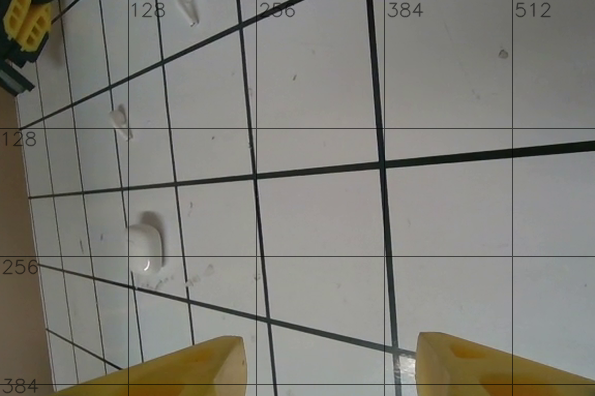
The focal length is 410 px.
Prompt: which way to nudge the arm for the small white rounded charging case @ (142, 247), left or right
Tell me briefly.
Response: left

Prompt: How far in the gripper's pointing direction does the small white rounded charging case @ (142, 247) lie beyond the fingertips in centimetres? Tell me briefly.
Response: The small white rounded charging case @ (142, 247) is 23.3 cm ahead.

